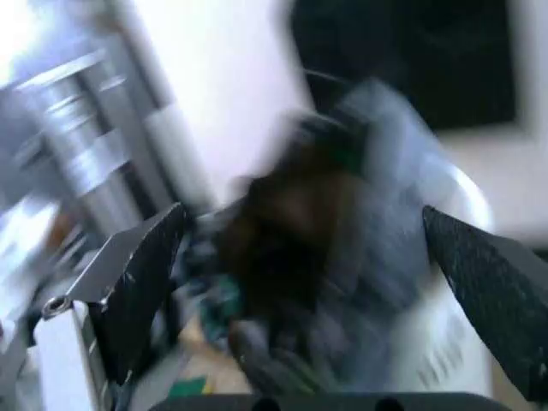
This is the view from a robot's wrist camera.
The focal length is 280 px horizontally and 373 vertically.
At what distance from the camera does the spot at <192, 26> appear?
A) 610 millimeters B) 293 millimeters
Answer:
A
Check which of the spot at <492, 32> and the spot at <223, 384> is farther from the camera.
A) the spot at <223, 384> B) the spot at <492, 32>
Answer:
A
How far apart, point to point, are the spot at <259, 85> and the spot at <180, 92>?
A) 122 millimeters B) 172 millimeters C) 242 millimeters D) 341 millimeters
Answer:
C
Which is at less depth: the spot at <180, 92> or the spot at <259, 85>?
A) the spot at <259, 85> B) the spot at <180, 92>
Answer:
A
How do the spot at <503, 133> and the spot at <208, 34> compare, which is closer to the camera?
A) the spot at <208, 34> B) the spot at <503, 133>
Answer:
B
